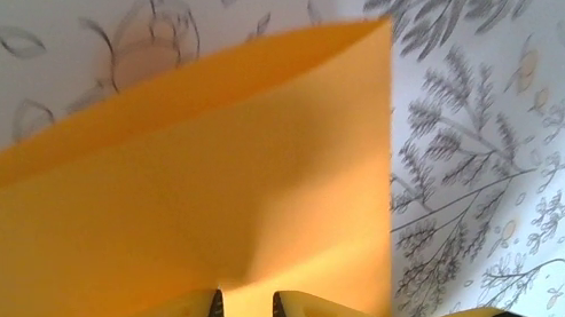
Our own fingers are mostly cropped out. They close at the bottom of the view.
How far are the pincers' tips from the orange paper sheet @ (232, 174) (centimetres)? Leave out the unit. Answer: 2.9
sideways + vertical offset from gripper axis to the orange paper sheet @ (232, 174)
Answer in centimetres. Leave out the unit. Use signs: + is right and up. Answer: -0.4, 2.6
